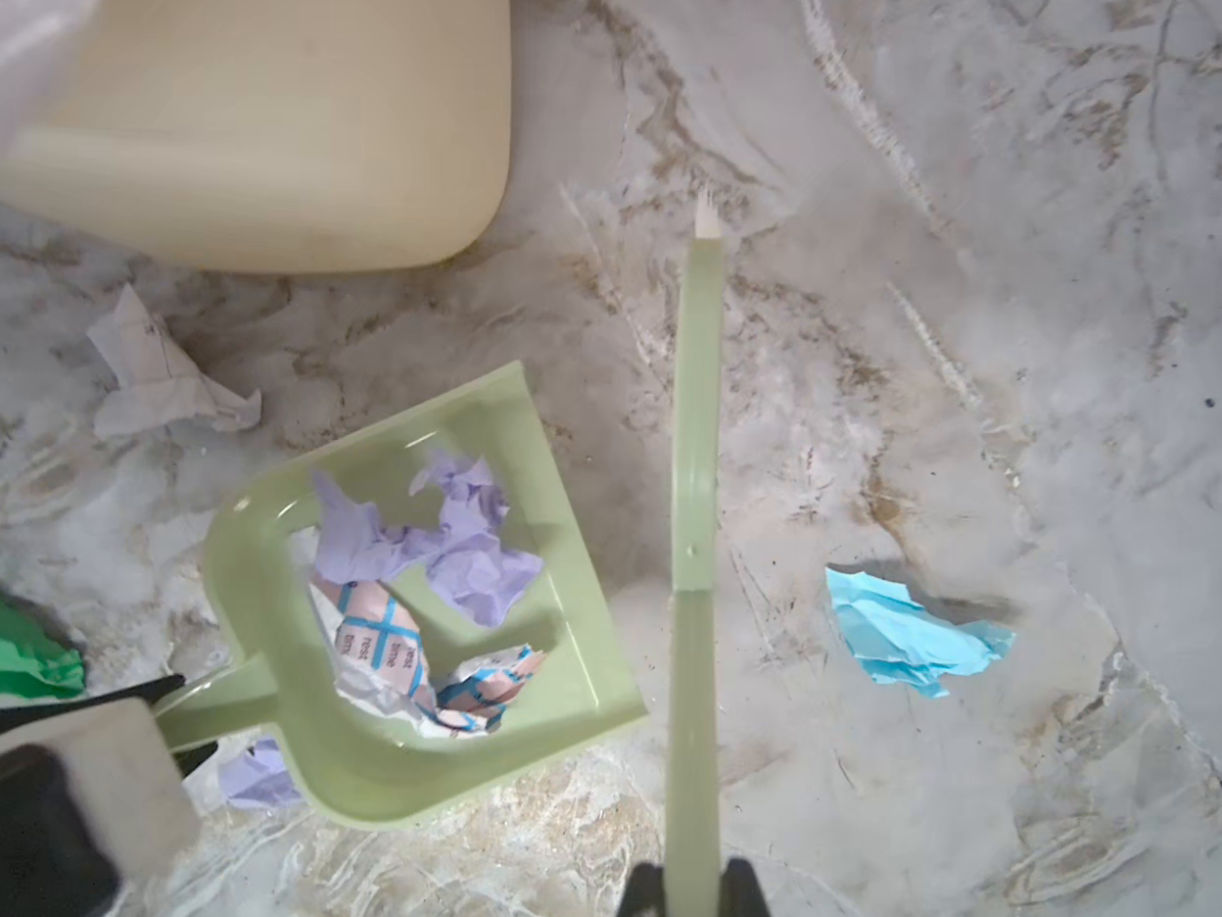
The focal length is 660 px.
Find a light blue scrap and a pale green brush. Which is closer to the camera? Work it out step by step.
Light blue scrap: pixel (905, 646), depth: about 30.6 cm
Pale green brush: pixel (689, 748), depth: about 9.8 cm
Comparison: 9.8 < 30.6
Answer: pale green brush
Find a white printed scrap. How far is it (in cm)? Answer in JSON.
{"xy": [161, 393], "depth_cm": 28.6}
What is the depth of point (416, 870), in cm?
31.9
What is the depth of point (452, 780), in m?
0.24
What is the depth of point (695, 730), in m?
0.10
